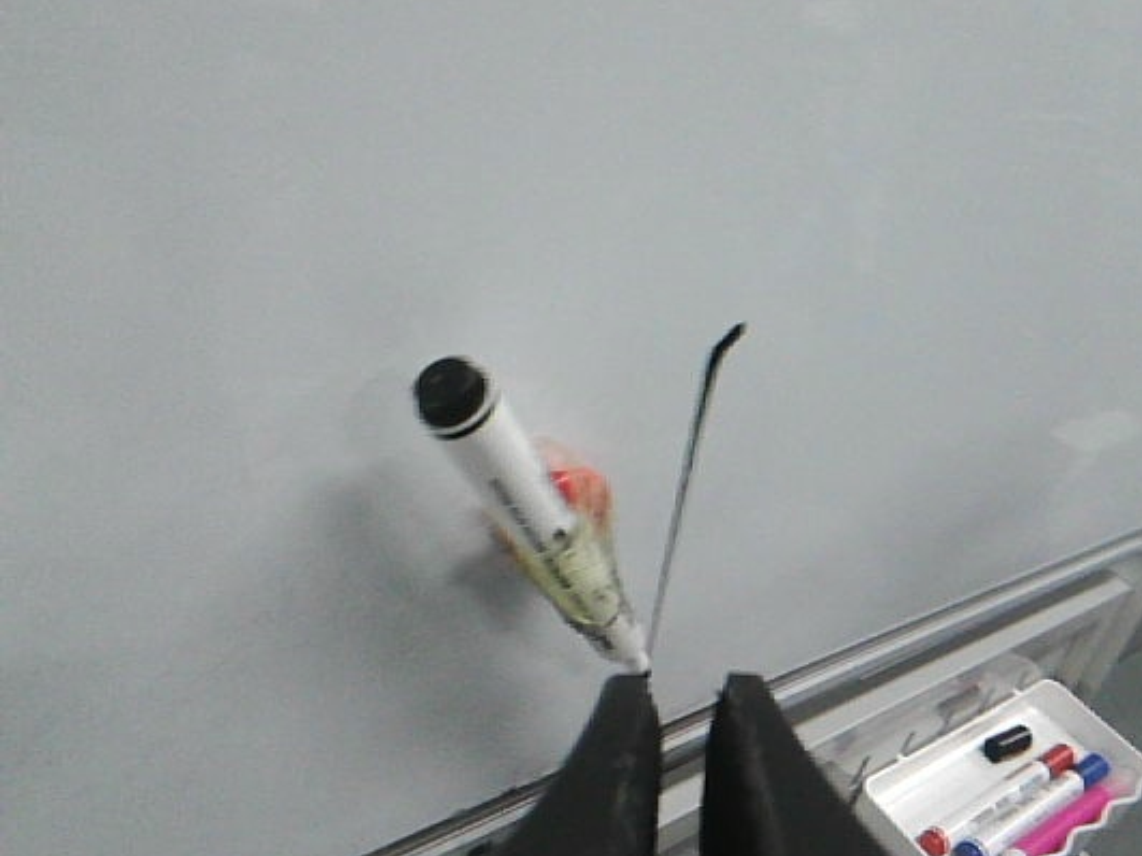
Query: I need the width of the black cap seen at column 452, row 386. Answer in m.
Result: 0.014 m
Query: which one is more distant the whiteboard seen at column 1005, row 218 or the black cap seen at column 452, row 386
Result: the whiteboard
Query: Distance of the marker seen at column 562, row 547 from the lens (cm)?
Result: 23.9 cm
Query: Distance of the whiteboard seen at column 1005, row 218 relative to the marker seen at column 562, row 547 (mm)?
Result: 184 mm
